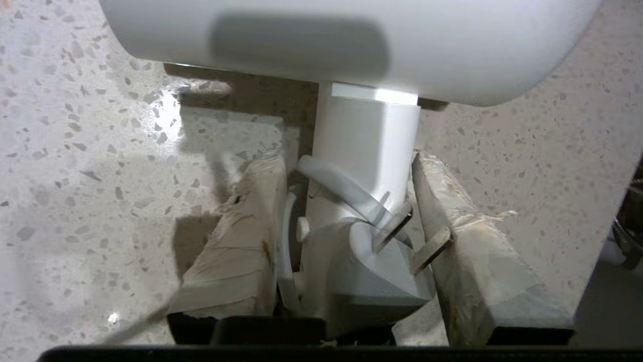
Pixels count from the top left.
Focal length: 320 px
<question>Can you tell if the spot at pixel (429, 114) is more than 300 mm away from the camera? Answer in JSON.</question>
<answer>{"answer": false}</answer>
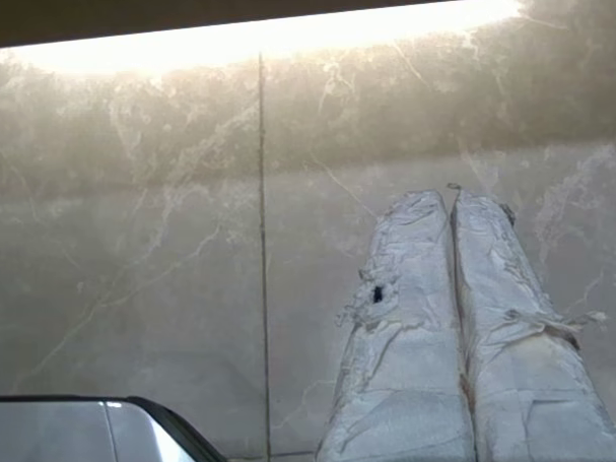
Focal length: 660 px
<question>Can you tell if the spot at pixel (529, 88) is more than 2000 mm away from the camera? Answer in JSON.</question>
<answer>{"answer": false}</answer>
